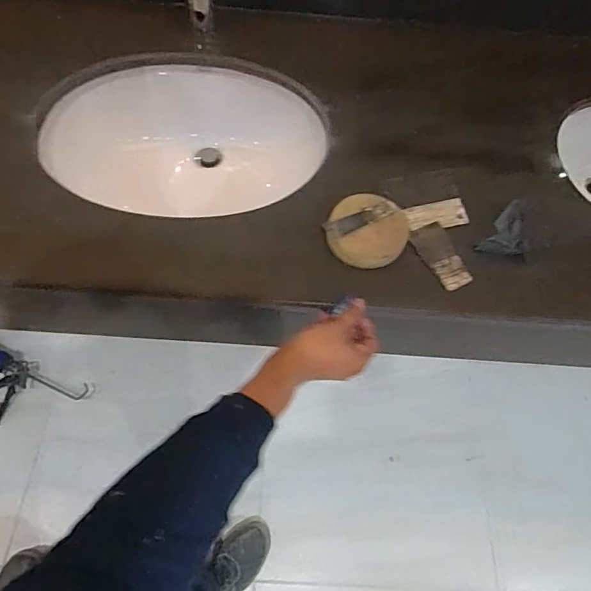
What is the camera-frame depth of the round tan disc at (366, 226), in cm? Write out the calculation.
Edges: (323, 230), (409, 230)
Physical size across the line of sight ≈ 11.4 cm
Size in the image = 409 - 323 = 86 px
Focal length ≈ 450 px
Distance = focal length × physical size / size in the image = 450 × 11.4 / 86 = 59.7 cm
